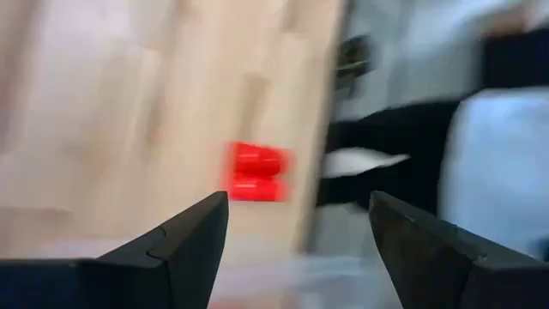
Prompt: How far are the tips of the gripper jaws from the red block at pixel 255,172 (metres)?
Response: It measures 0.189m.

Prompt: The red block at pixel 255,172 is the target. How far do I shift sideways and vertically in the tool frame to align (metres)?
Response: Move 0.033m to the left and 0.062m down.

